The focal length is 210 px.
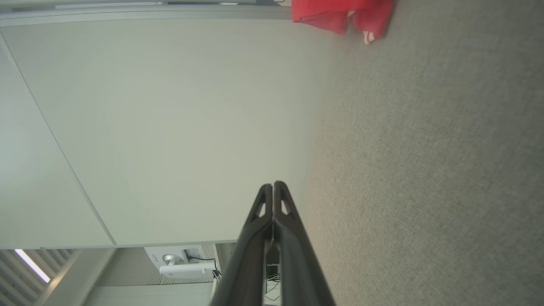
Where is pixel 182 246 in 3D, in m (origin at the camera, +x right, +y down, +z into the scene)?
(-0.527, 0.451, 1.227)

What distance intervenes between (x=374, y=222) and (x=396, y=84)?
5.55 inches

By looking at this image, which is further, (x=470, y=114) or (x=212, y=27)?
(x=212, y=27)

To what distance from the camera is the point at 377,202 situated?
0.720ft

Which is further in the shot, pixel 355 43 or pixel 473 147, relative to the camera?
pixel 355 43

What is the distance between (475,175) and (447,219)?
0.122 ft

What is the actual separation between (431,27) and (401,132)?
0.257 ft

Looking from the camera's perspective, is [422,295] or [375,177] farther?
[375,177]

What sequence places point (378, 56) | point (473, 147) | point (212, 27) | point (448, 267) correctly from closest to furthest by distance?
point (473, 147) → point (448, 267) → point (378, 56) → point (212, 27)

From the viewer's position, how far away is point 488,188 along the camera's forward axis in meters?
0.118

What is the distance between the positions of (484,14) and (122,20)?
712 mm

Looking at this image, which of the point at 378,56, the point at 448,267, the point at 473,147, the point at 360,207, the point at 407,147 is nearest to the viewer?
the point at 473,147

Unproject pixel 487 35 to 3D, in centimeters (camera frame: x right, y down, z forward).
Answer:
(12.1, -7.6, 11.0)

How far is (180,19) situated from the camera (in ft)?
1.728

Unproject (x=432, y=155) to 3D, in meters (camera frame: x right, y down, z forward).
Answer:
(0.119, -0.011, 0.153)

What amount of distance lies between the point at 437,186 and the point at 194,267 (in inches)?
54.85

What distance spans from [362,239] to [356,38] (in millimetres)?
248

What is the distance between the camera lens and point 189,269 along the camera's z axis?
1.264m

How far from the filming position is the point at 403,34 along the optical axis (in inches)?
6.79

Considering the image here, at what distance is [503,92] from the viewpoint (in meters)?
0.106

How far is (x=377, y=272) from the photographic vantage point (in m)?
0.229

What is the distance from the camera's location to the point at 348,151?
28.8 cm

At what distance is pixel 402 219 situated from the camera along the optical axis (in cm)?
18.5
